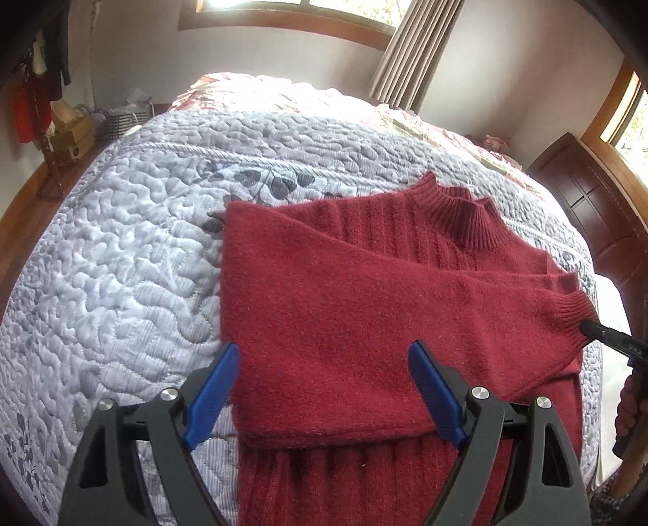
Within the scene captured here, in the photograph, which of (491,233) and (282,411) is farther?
(491,233)

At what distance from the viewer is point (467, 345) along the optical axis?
0.604 ft

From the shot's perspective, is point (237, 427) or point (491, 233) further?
point (491, 233)

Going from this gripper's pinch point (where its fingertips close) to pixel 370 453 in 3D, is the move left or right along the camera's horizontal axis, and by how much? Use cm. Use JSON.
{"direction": "right", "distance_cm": 3.0}

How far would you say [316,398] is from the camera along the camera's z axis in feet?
0.46

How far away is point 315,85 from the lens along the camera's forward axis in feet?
4.23

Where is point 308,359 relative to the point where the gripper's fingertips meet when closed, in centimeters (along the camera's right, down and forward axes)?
(-1.0, 1.9, 2.3)

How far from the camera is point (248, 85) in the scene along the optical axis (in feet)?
2.63

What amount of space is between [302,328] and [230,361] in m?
0.07

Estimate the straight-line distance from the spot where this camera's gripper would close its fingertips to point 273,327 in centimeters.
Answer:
4.3

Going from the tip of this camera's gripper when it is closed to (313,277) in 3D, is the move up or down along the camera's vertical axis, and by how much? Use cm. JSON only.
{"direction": "up", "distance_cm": 3.3}

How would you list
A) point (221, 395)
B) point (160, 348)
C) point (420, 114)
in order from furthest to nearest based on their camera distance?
1. point (420, 114)
2. point (160, 348)
3. point (221, 395)

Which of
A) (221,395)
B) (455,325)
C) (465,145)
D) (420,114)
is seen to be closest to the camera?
(221,395)

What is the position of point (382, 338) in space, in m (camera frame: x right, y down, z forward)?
(0.043, 0.046, 0.174)

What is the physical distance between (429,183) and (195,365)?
299 mm

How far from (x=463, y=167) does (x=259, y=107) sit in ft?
2.49

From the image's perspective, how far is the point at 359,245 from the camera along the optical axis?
0.22 m

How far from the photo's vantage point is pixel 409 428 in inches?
5.59

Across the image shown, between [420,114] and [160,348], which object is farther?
[420,114]

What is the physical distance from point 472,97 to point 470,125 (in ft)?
0.78

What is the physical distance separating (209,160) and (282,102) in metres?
0.79

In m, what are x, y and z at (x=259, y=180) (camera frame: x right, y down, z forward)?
(-0.067, -0.099, 0.240)

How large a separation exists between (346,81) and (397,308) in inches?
66.46

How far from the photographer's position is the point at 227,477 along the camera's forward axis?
0.10 metres

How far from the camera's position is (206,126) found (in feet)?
0.84

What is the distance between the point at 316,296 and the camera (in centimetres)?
18.0

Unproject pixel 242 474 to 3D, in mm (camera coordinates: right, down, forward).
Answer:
(-45, 110, 99)
